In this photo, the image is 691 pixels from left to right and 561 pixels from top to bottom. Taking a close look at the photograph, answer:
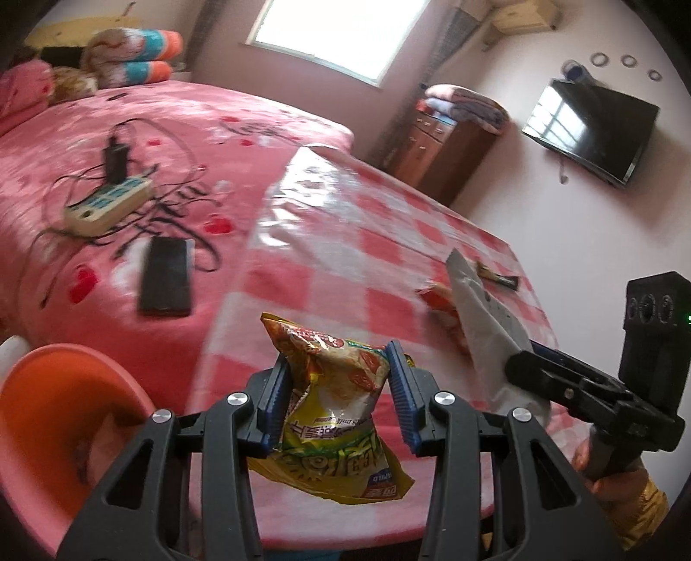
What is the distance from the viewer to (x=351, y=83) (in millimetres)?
2035

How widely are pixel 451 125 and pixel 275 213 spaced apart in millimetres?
1593

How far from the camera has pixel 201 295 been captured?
27.9 cm

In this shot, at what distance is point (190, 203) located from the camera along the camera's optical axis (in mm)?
391

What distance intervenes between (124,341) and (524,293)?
2.268 ft

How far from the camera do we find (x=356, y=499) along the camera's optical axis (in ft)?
0.259

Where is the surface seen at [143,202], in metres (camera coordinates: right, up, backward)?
(-0.334, 0.135, -0.341)

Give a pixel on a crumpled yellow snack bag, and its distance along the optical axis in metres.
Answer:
(333, 414), 0.087 metres

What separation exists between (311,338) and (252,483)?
0.317 ft

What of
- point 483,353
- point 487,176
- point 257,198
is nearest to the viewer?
point 483,353

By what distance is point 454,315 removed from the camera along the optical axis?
0.838 ft

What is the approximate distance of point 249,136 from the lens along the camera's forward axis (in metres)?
0.701

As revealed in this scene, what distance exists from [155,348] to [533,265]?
1.232m

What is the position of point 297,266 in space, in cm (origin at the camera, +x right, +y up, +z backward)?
(-4.0, 1.4, -24.1)

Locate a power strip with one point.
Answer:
[108,203]

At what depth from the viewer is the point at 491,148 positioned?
1371 millimetres

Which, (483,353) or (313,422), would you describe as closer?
(313,422)

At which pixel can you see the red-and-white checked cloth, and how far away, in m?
[346, 268], 0.271 m

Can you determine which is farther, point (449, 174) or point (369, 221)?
point (449, 174)

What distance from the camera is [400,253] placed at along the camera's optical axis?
343mm

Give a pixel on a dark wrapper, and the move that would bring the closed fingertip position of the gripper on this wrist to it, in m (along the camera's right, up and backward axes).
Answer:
(497, 276), offset (0.288, 0.044, -0.297)

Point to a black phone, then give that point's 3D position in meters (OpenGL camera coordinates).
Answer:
(166,276), at (-0.208, 0.006, -0.268)
